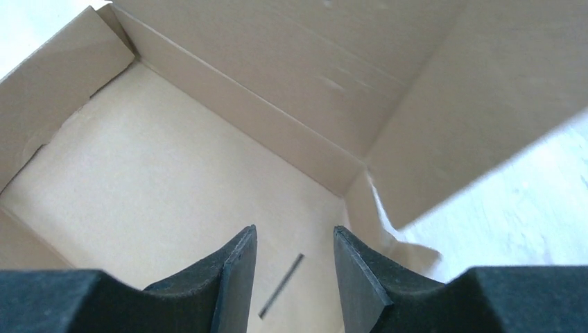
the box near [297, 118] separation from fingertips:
3.7 inches
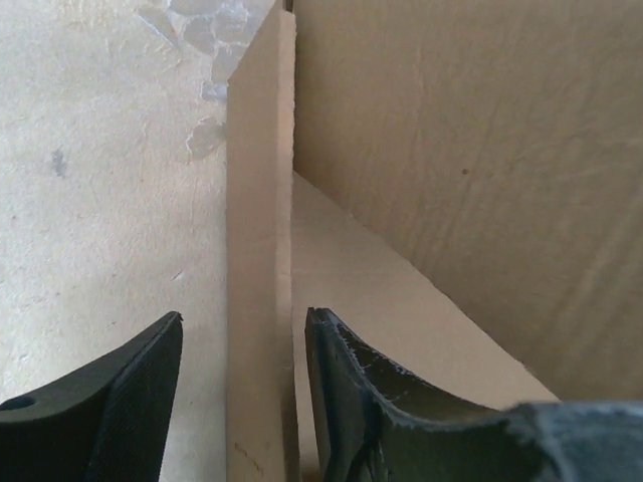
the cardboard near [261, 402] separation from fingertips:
1.1 inches
